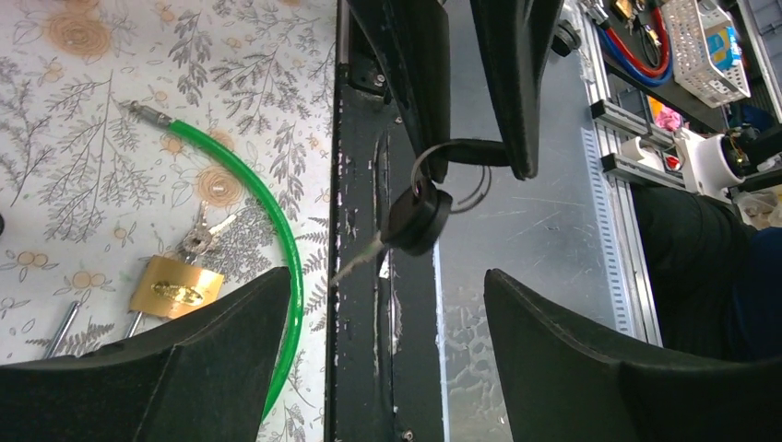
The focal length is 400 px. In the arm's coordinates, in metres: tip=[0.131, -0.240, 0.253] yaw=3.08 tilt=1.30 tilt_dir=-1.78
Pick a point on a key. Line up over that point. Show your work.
Key: at (411, 230)
Where the gripper would land: (387, 274)
Error right in the picture: about -0.010 m, ignoring height (the point only appears right of the landing spot because of the viewpoint)
Error up in the picture: about 0.003 m
Picture right, in the arm's axes = (cos(yaw), sin(yaw)) = (cos(3.08), sin(3.08)) = (-0.998, 0.062)
Picture up, in the arm's axes = (-sin(yaw), cos(yaw)) = (-0.062, -0.998)
Move = error right * picture right + error up * picture up = -0.010 * (-0.998, 0.062) + 0.003 * (-0.062, -0.998) = (0.010, -0.004) m
New position = tip + move = (0.131, -0.240) + (0.010, -0.004) = (0.141, -0.244) m
Distance to move = sqrt(0.010^2 + (-0.004)^2) = 0.011 m
Lined up before moving (within 0.02 m)? 0.011 < 0.02, so yes
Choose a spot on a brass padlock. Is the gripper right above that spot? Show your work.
Brass padlock: at (177, 289)
Where the gripper would land: (387, 274)
Error right in the picture: about -0.068 m
Error up in the picture: about 0.031 m, ignoring height (the point only appears below the landing spot because of the viewpoint)
Picture right, in the arm's axes = (cos(yaw), sin(yaw)) = (cos(3.08), sin(3.08)) = (-0.998, 0.062)
Picture up, in the arm's axes = (-sin(yaw), cos(yaw)) = (-0.062, -0.998)
Move = error right * picture right + error up * picture up = -0.068 * (-0.998, 0.062) + 0.031 * (-0.062, -0.998) = (0.066, -0.035) m
New position = tip + move = (0.131, -0.240) + (0.066, -0.035) = (0.197, -0.275) m
Distance to move = sqrt(0.066^2 + (-0.035)^2) = 0.075 m
Lined up (within 0.02 m)? 0.075 >= 0.02, so no
